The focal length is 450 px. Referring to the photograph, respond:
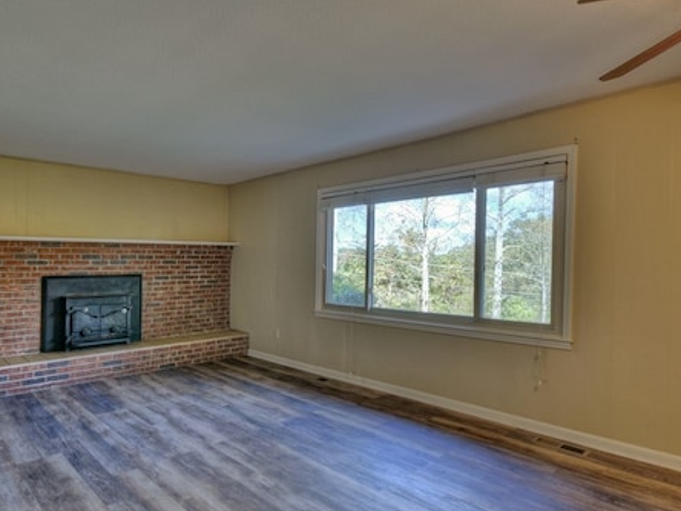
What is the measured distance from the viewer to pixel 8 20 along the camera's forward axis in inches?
79.1

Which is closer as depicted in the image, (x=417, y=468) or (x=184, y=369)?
(x=417, y=468)

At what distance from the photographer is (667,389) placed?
281cm

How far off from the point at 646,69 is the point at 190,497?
345 centimetres

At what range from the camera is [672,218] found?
2.81 m

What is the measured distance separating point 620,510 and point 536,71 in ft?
7.78

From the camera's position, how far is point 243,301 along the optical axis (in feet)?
19.9

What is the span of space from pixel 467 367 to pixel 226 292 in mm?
3713

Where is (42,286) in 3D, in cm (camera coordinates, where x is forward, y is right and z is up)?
(474, -317, -33)

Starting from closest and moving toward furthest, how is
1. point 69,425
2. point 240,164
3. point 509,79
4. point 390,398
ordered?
point 509,79
point 69,425
point 390,398
point 240,164

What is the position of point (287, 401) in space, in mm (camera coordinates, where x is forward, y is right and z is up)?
(4005, -475, -1296)

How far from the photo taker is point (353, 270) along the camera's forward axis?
469 centimetres

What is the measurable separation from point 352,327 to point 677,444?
2710 millimetres

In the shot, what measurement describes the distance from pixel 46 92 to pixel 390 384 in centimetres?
355

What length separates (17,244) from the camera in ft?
15.1

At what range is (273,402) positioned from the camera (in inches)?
156

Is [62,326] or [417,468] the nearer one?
[417,468]

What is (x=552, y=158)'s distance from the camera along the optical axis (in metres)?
3.24

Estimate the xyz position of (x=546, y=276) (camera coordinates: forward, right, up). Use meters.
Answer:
(3.28, 1.47, -0.16)

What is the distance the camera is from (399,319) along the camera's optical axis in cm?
420

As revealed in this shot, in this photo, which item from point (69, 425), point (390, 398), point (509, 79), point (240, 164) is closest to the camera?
point (509, 79)

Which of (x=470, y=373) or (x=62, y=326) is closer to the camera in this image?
(x=470, y=373)

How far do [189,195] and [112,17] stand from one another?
13.7ft
